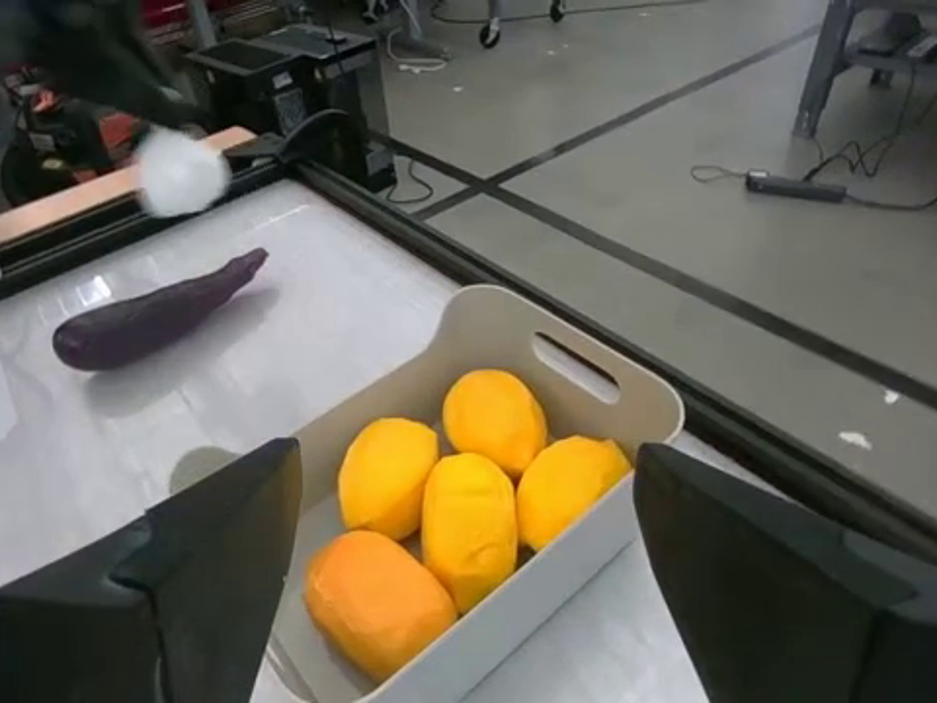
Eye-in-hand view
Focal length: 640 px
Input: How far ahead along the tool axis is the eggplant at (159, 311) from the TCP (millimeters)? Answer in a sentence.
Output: Only counting the approach direction, the eggplant at (159, 311) is forward of the fingertip plane by 335 mm.
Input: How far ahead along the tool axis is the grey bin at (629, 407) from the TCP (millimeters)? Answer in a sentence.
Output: Only counting the approach direction, the grey bin at (629, 407) is forward of the fingertip plane by 172 mm.
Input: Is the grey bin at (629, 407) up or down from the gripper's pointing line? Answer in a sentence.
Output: For pointing at the grey bin at (629, 407), the required vertical shift in the gripper frame is down.
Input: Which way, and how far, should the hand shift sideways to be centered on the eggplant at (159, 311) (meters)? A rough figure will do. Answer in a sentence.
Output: Relative to the jaws, the side-to-side position of the eggplant at (159, 311) is 0.20 m to the left.
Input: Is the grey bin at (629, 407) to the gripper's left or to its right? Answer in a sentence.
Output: Relative to the gripper, the grey bin at (629, 407) is on the right.
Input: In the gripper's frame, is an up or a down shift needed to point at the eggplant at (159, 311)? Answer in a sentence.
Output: In the tool frame, the vertical direction toward the eggplant at (159, 311) is down.
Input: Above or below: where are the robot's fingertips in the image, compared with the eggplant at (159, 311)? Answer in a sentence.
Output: In the image, the robot's fingertips are below the eggplant at (159, 311).
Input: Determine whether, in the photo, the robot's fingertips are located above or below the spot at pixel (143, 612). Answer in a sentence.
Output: In the photo, the robot's fingertips are above the spot at pixel (143, 612).
